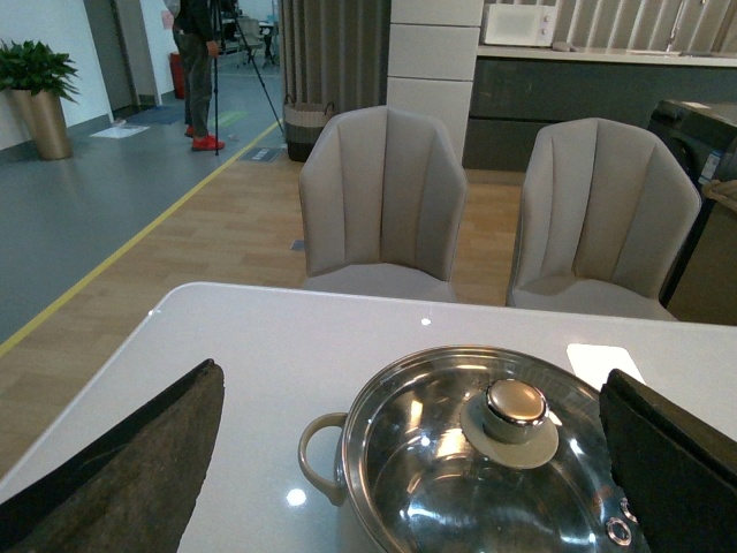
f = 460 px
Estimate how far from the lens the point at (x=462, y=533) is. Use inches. About 16.0 in.
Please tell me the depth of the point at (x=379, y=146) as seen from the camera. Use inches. Roughly 53.4 in.
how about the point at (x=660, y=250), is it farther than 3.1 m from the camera No
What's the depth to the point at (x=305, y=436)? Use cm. 38.1 cm or so.
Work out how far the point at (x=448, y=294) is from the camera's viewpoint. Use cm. Looks like 134.1 cm.
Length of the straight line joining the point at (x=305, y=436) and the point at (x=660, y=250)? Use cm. Around 127.4 cm.
